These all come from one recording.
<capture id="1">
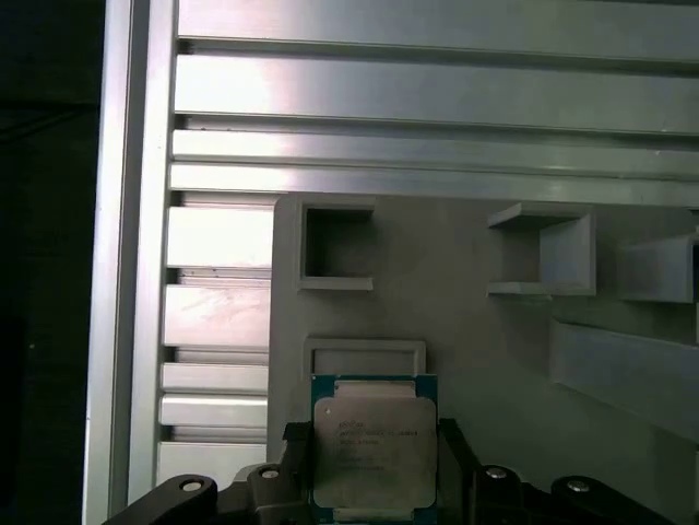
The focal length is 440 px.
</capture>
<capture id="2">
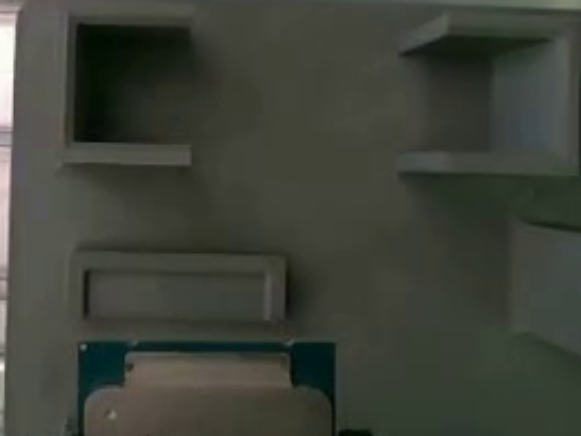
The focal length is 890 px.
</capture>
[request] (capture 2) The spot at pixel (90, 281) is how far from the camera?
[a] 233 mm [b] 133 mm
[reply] a
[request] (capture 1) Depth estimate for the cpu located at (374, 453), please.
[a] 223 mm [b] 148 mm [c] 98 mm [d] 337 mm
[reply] b
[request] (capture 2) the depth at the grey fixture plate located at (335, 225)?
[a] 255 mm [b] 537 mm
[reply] a
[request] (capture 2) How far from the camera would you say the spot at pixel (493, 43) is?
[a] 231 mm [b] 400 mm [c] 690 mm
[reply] a
